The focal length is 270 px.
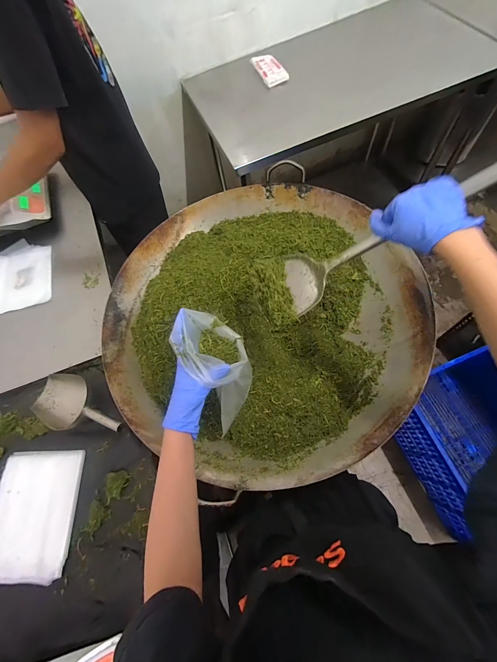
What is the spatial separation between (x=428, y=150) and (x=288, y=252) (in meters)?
1.590

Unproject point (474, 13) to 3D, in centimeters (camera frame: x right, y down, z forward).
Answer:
(111.2, -156.5, 134.3)

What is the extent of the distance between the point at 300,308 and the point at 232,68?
131.9cm

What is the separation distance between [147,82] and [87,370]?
1.320 metres

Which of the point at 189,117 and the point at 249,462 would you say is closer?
the point at 249,462

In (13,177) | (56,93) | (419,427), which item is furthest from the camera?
(419,427)

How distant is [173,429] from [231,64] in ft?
5.010

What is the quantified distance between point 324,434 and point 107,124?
1.011 meters

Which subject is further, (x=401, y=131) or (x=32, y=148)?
(x=401, y=131)

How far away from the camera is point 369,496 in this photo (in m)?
0.525

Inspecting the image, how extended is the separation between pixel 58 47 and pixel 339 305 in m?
0.889

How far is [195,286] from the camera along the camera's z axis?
0.685m

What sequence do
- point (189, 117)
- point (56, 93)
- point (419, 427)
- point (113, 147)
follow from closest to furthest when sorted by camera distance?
point (56, 93), point (113, 147), point (419, 427), point (189, 117)

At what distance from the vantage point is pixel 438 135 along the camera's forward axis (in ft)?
5.260

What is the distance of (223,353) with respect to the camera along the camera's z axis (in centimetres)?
48.0

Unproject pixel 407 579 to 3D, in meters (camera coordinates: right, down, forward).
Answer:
(0.121, 0.190, 0.208)

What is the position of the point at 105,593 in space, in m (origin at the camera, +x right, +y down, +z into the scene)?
(-0.281, 0.517, 0.535)

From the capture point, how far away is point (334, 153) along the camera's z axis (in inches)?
77.07

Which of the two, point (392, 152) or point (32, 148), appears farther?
point (392, 152)

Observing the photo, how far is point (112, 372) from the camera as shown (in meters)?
0.665

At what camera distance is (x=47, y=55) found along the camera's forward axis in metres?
0.584

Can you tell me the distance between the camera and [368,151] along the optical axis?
188.7 centimetres

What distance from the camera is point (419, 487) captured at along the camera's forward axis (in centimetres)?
125.3
